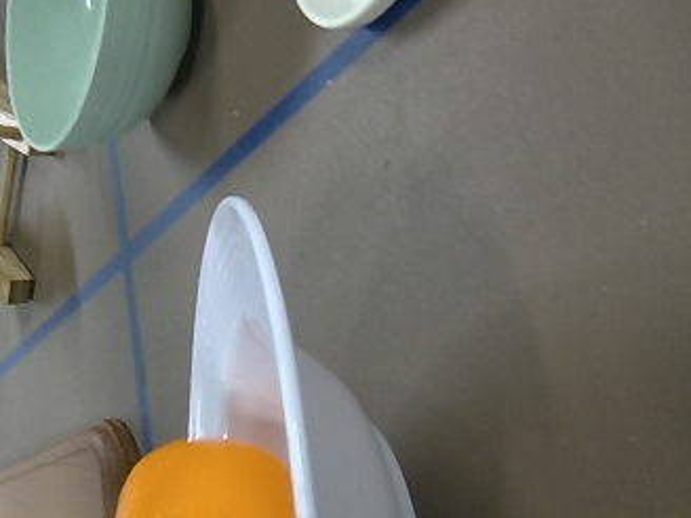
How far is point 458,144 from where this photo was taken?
30.3cm

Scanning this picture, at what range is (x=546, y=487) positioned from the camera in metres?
0.266

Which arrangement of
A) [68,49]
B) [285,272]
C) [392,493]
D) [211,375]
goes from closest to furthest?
1. [392,493]
2. [211,375]
3. [285,272]
4. [68,49]

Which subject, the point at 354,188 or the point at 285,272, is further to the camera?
the point at 285,272

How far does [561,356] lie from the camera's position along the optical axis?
266 mm

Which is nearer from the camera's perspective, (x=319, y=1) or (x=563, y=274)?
(x=563, y=274)

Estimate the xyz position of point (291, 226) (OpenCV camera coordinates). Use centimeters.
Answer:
(-2.1, -1.3, 37.6)

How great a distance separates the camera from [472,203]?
0.974 feet

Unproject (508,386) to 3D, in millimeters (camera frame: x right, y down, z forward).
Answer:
(46, 36, 280)

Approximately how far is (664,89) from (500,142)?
0.176ft

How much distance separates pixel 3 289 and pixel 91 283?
10.7cm

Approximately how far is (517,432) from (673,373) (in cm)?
5.1

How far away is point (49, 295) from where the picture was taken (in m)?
0.591

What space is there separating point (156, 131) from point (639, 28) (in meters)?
0.275

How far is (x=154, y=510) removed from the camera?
0.790 feet

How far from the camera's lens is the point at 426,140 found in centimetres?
31.5

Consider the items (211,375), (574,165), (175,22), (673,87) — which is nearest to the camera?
(673,87)

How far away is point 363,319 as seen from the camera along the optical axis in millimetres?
336

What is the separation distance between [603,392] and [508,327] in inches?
1.43

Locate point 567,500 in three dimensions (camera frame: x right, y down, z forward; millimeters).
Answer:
(58, 63, 260)

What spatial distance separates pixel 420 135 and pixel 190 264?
0.162 metres

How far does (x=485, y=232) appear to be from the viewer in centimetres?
29.1

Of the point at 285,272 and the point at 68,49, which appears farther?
the point at 68,49
